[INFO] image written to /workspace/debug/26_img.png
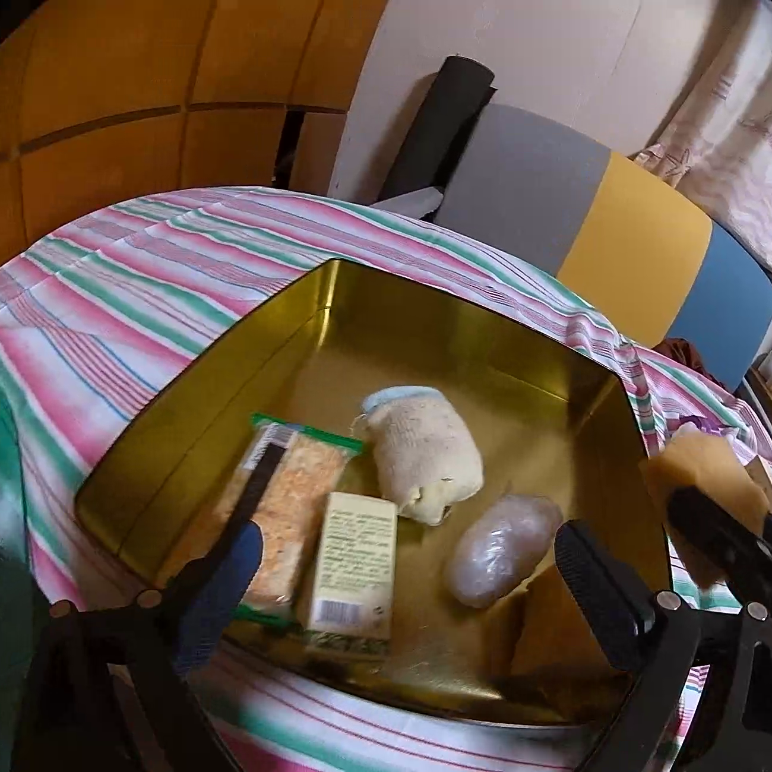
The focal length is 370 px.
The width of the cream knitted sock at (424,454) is 54 millimeters.
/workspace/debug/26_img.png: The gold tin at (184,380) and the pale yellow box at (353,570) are 120 millimeters apart.
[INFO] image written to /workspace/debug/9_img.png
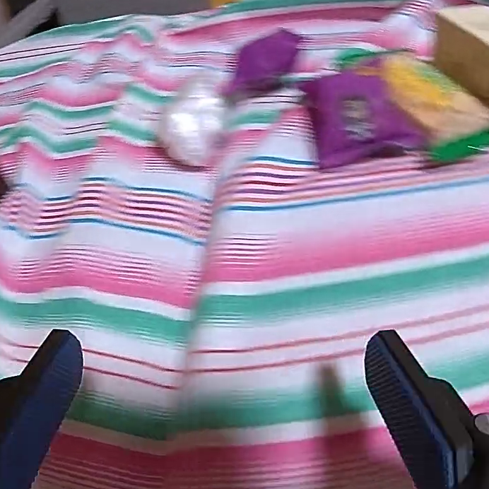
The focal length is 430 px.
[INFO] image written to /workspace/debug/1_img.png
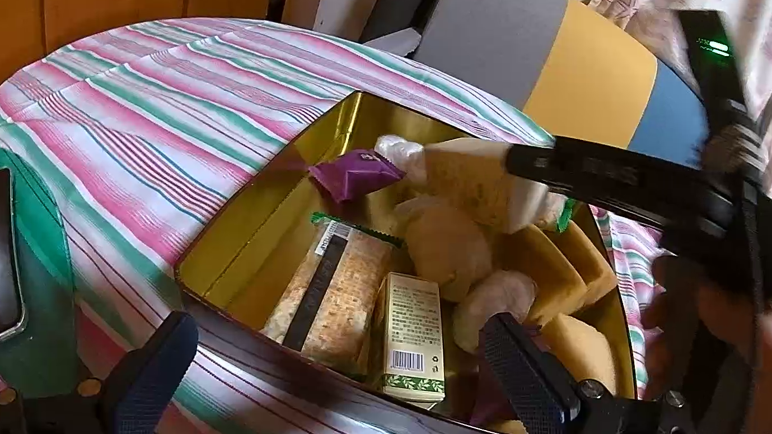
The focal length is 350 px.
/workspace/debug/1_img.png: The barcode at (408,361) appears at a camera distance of 144 millimeters.
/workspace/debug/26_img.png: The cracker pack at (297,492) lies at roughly 157 millimeters from the camera.
